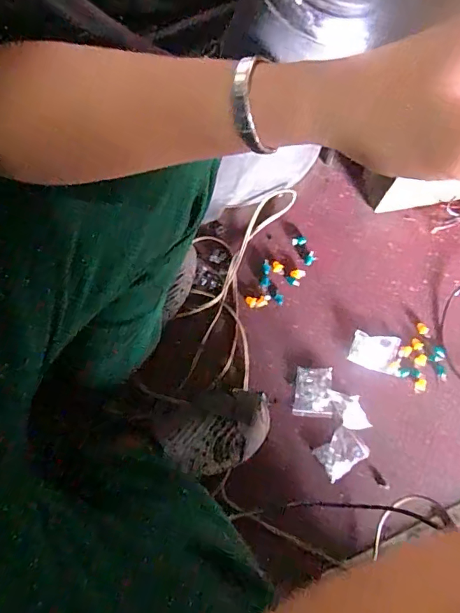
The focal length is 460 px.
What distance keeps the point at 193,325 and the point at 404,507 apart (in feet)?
1.335

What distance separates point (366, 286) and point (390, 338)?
9.3 centimetres

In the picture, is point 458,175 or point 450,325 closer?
point 458,175

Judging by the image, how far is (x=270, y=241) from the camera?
0.767m

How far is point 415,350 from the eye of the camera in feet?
2.385

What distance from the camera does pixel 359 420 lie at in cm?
70.8

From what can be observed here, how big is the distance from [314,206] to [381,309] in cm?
20.9

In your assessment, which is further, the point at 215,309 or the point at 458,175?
the point at 215,309

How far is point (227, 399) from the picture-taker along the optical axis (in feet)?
2.362

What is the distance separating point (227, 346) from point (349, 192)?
1.117ft

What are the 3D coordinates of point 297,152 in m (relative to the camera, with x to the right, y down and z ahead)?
(0.102, -0.230, 0.672)

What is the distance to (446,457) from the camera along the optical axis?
0.672 m

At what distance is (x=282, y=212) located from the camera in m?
0.769

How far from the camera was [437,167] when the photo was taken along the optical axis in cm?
20.7

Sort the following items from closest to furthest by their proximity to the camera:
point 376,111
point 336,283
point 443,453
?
point 376,111, point 443,453, point 336,283

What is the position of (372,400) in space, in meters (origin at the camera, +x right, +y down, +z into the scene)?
(0.225, 0.147, 0.717)

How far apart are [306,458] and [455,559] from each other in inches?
8.92

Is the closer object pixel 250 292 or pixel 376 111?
pixel 376 111

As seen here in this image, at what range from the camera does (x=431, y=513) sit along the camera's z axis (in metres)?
0.627

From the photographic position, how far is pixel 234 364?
0.737 m

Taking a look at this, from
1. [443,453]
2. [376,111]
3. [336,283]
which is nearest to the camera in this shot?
[376,111]

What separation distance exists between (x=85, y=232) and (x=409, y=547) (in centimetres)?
57.0

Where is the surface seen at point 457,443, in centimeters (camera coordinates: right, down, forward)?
(33.9, 20.4, 67.8)
